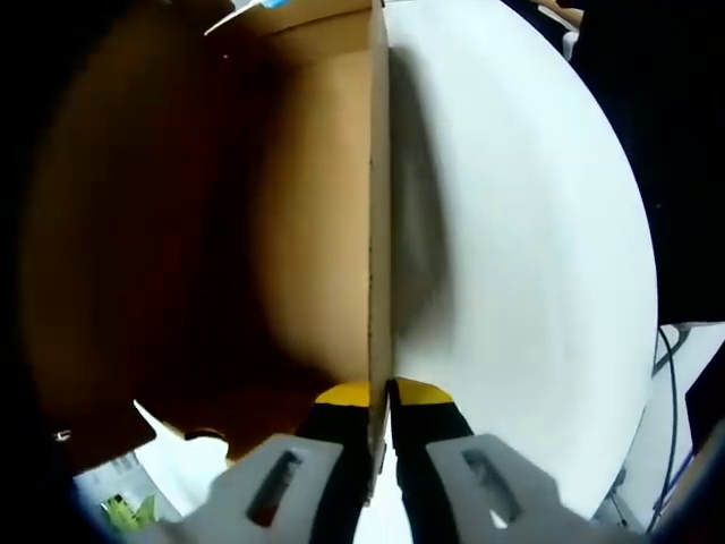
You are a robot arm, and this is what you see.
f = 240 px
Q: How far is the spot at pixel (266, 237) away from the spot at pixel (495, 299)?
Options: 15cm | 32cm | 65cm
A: 15cm
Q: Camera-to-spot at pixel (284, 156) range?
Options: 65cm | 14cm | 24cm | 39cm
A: 14cm
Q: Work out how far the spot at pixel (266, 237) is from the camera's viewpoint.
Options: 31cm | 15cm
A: 15cm
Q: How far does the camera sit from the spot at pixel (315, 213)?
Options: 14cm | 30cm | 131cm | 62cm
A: 14cm
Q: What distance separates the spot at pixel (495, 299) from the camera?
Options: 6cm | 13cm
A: 13cm
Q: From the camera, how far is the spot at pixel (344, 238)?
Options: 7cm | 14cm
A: 14cm
